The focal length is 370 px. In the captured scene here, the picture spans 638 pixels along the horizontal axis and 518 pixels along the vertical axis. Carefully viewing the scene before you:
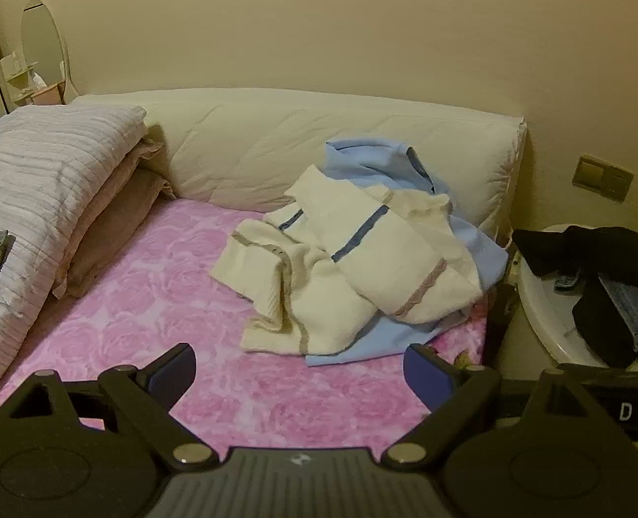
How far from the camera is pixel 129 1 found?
852 mm

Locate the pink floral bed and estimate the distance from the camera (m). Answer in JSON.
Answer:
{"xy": [190, 291], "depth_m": 0.731}

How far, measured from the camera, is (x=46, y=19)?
0.964m

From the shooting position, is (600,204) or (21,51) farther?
(21,51)

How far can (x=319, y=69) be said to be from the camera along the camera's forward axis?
2.769ft

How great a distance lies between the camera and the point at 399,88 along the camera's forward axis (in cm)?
80.7

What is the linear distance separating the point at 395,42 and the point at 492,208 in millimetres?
438

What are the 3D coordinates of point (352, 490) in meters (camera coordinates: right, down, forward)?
(0.006, 0.039, 0.052)

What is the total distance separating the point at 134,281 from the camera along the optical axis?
0.758m

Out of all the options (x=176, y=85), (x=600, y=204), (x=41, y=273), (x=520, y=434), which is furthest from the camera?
(x=176, y=85)

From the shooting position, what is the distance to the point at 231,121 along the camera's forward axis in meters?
0.827

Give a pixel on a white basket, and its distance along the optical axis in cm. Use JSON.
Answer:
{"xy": [548, 320], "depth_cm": 59.6}

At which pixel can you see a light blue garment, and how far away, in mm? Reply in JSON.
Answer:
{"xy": [474, 251], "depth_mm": 669}

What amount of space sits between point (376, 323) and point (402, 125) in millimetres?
407

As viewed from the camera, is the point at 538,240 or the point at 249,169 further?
the point at 249,169

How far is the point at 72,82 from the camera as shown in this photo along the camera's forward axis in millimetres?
1138

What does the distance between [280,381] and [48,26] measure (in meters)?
1.635

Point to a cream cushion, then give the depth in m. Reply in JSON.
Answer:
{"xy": [307, 143], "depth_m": 0.773}

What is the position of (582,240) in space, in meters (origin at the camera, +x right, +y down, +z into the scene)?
(0.477, -0.038, 0.540)

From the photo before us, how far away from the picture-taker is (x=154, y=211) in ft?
3.090

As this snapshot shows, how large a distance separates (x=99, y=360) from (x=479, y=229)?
82.7 centimetres
